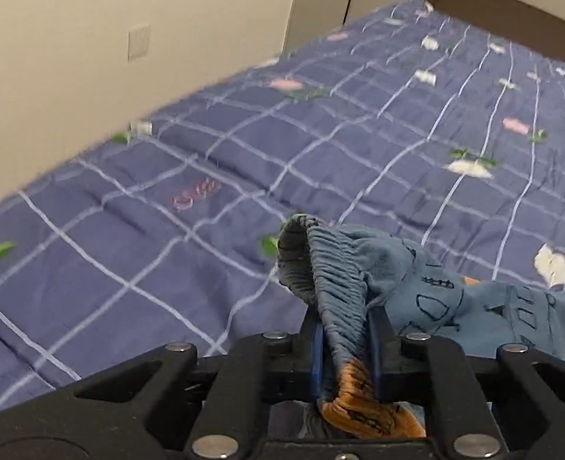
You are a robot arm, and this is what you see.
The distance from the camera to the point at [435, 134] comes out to 49.0 cm.
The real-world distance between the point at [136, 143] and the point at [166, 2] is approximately 106.4 cm.
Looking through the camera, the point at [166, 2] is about 122.4 cm away.
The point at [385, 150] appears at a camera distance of 43.5 cm.
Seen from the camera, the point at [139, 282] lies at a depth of 26.2 cm.
